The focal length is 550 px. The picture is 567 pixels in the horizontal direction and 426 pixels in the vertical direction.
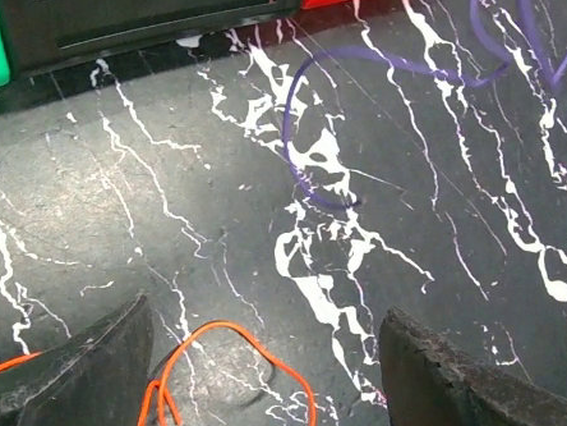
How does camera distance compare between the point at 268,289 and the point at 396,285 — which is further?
the point at 396,285

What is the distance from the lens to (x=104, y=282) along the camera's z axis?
21.7 centimetres

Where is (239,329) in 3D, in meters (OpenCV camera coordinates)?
(-0.019, 0.050, 0.236)

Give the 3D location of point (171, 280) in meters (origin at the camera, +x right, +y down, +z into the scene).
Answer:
(-0.047, 0.028, 0.229)

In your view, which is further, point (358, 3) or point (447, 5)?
point (447, 5)

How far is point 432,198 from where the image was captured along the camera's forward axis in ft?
0.970

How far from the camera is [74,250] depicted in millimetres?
214

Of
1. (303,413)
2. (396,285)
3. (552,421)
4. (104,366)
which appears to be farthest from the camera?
(396,285)

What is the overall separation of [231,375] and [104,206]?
0.291 ft

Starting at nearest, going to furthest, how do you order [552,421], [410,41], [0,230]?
[552,421], [0,230], [410,41]

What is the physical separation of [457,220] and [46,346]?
0.213 meters

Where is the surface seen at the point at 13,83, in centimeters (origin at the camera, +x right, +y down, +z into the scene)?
(-10.5, -5.0, 21.3)

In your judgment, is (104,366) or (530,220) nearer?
(104,366)

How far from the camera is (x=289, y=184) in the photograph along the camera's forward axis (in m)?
0.260

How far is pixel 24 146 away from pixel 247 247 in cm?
9.9

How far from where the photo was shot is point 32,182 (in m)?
0.211

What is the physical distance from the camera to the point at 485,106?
0.322m

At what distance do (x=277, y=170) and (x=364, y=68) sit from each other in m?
0.076

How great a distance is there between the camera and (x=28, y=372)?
9.1cm

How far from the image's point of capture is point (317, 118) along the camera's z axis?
0.891ft

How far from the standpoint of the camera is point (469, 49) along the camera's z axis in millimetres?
323

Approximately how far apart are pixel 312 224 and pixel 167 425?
110mm

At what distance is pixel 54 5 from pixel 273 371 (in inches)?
6.55
